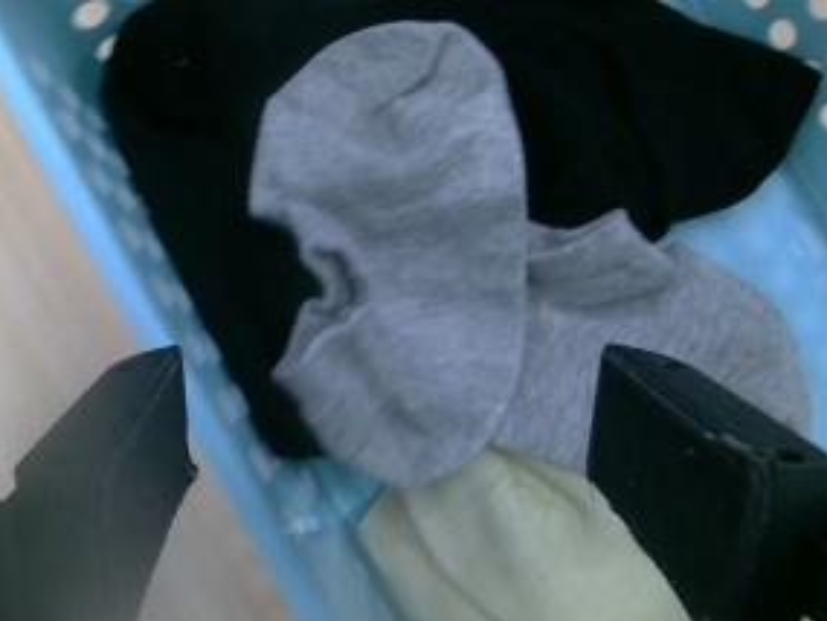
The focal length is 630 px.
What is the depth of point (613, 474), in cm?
9.3
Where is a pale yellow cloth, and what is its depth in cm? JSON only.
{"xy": [532, 593], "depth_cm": 18.9}
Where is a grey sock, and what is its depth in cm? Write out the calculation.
Pixel: (387, 166)
Edges: (303, 253), (523, 253)
Apparent size = 523 − 303 = 220 px
True size ≈ 6.4 cm
Depth = focal length × true size ÷ apparent size = 630 × 6.4 ÷ 220 = 18.3 cm
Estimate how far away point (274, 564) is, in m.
0.127
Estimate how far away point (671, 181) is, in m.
0.187
